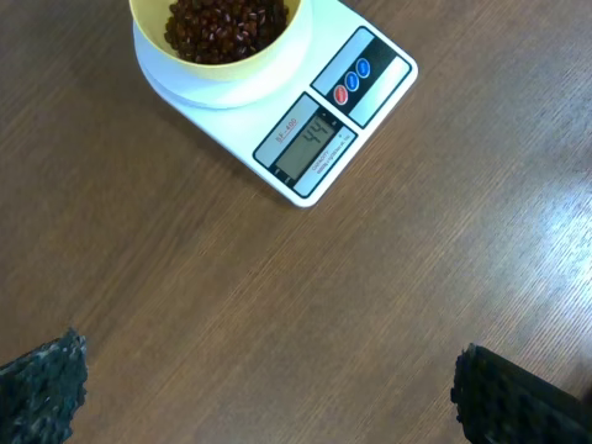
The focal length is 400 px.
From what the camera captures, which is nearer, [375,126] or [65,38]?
[375,126]

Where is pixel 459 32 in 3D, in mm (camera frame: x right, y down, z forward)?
(140, -163, 350)

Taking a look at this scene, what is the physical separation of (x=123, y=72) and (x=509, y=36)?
337mm

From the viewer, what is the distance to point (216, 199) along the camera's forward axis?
1.084ft

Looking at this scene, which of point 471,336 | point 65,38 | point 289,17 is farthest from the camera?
point 65,38

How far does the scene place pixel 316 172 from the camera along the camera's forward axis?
12.47 inches

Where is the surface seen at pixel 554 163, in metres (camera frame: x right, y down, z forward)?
(0.210, -0.048, 0.335)

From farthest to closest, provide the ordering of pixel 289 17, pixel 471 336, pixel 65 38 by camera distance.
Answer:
pixel 65 38
pixel 471 336
pixel 289 17

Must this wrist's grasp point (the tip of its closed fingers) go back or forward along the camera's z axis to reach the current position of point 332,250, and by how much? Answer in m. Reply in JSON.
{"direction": "forward", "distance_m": 0.230}

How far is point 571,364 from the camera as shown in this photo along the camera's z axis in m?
0.314

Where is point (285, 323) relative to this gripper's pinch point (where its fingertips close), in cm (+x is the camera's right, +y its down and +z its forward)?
(-0.3, 4.7, 22.2)

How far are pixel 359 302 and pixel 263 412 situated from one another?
113 mm

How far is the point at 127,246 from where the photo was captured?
0.325 metres

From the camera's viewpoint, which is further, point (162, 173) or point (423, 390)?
point (162, 173)

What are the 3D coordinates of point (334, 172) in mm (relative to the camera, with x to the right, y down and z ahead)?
(30, -39, 318)

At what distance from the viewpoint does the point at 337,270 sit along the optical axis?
32.3 cm

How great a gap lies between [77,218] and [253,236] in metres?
0.151

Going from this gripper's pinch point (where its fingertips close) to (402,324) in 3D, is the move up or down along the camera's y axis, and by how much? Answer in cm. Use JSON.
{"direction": "down", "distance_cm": 4.7}

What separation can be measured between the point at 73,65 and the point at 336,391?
358mm

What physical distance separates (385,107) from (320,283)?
0.492 feet

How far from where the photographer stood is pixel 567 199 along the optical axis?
1.085ft

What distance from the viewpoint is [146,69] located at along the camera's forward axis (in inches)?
12.46

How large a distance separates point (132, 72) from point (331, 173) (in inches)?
7.80

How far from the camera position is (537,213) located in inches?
12.96

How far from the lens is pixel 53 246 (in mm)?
325

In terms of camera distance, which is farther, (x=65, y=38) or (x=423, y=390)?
(x=65, y=38)

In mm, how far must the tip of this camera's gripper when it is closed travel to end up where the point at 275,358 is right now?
231
